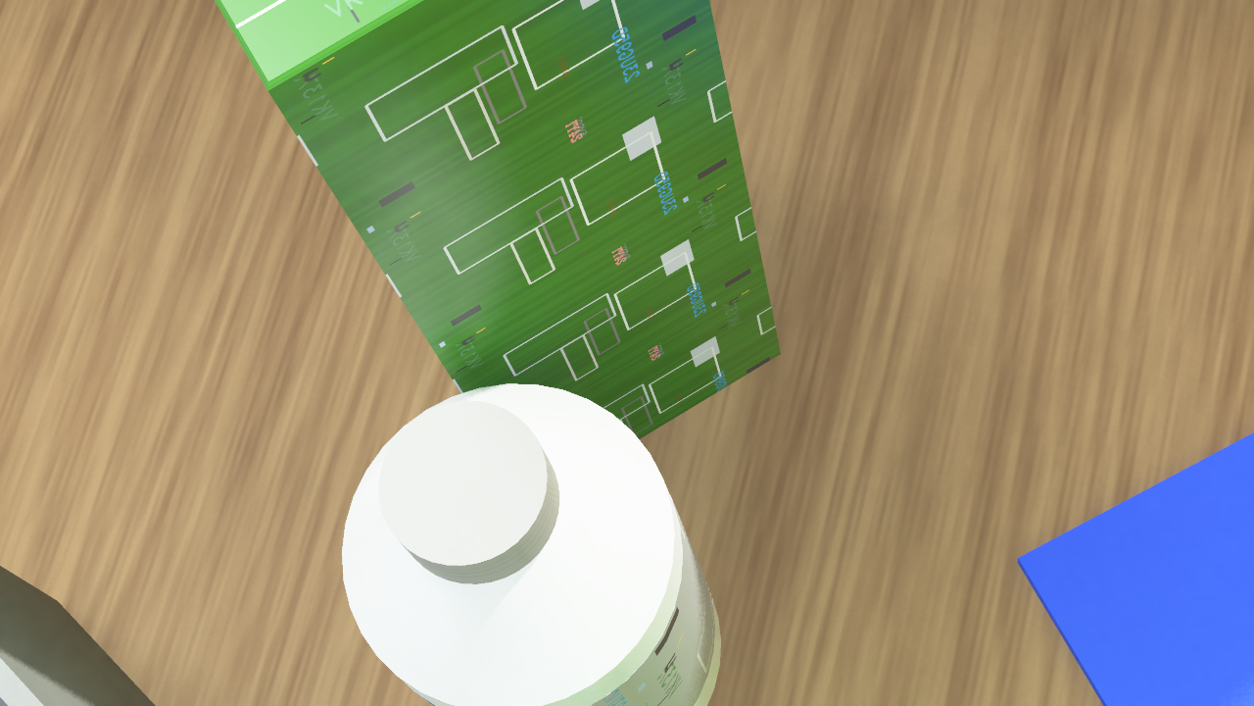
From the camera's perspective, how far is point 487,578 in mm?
369

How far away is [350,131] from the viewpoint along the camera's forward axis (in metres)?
0.325

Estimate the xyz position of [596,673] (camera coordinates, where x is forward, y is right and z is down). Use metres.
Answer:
(0.390, -0.006, 0.059)

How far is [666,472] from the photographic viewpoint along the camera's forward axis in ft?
1.640

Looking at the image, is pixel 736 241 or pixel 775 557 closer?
pixel 736 241

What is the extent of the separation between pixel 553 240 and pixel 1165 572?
0.171 metres

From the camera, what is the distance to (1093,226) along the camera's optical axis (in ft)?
1.662

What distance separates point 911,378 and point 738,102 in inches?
3.39

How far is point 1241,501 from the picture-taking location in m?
0.474

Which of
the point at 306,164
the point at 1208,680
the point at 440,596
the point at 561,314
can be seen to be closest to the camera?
the point at 440,596

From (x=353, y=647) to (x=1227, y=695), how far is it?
0.654 ft

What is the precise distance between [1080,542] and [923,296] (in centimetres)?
7.1

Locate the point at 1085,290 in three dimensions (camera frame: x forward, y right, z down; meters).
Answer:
(0.501, 0.109, -0.015)

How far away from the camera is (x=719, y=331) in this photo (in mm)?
473

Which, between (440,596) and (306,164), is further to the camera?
(306,164)

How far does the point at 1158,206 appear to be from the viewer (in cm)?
50.6

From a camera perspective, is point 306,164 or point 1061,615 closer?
point 1061,615

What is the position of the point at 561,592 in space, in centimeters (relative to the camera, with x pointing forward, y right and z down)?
(38.0, -1.2, 4.3)

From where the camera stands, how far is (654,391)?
482 millimetres

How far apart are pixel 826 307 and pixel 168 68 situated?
18.9 centimetres

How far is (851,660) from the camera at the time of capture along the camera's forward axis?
1.568 feet

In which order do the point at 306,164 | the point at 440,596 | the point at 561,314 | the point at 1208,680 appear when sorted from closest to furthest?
the point at 440,596, the point at 561,314, the point at 1208,680, the point at 306,164

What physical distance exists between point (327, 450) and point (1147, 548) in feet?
0.643
